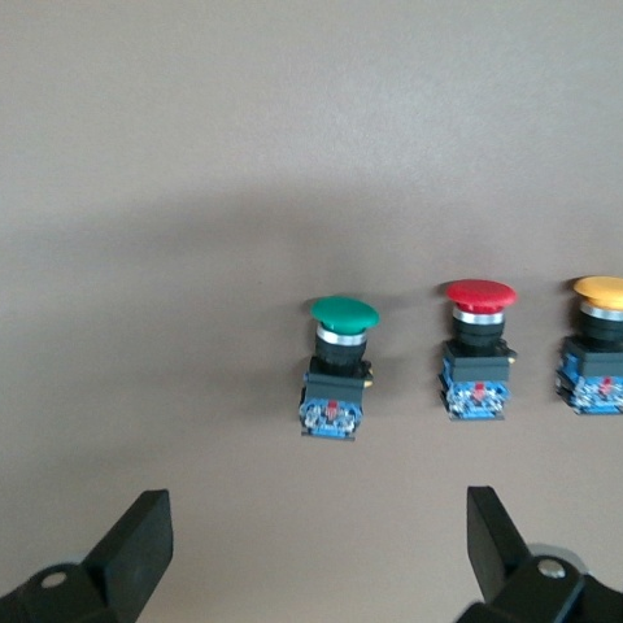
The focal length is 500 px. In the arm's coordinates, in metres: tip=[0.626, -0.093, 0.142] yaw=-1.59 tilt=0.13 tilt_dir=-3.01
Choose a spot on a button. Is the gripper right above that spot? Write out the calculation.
Button: at (342, 371)
Spot straight below the gripper: (326, 367)
Offset right in the picture ≈ 0.009 m
Offset up in the picture ≈ -0.002 m
Picture right, in the arm's axes = (cos(yaw), sin(yaw)) = (cos(-1.59), sin(-1.59)) = (-0.019, -1.000)
Picture up, in the arm's axes = (-sin(yaw), cos(yaw)) = (1.000, -0.019)
Move = offset right × picture right + offset up × picture up = 0.009 × (-0.019, -1.000) + (-0.002) × (1.000, -0.019) = (-0.002, -0.009) m
Target = tip + move = (0.626, -0.093) + (-0.002, -0.009) = (0.624, -0.102) m
Length of the move = √((-0.002)² + (-0.009)²) = 0.009 m
Lined up (within 0.02 m)? 0.009 < 0.02, so yes
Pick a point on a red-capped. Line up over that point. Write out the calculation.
Red-capped: at (478, 352)
Spot straight below the gripper: (326, 367)
Offset right in the picture ≈ 0.086 m
Offset up in the picture ≈ 0.008 m
Picture right, in the arm's axes = (cos(yaw), sin(yaw)) = (cos(-1.59), sin(-1.59)) = (-0.019, -1.000)
Picture up, in the arm's axes = (-sin(yaw), cos(yaw)) = (1.000, -0.019)
Move = offset right × picture right + offset up × picture up = 0.086 × (-0.019, -1.000) + 0.008 × (1.000, -0.019) = (0.006, -0.086) m
Target = tip + move = (0.626, -0.093) + (0.006, -0.086) = (0.632, -0.179) m
Length of the move = √(0.006² + (-0.086)²) = 0.086 m
Lined up already (within 0.02 m)? 0.086 ≥ 0.02, so no
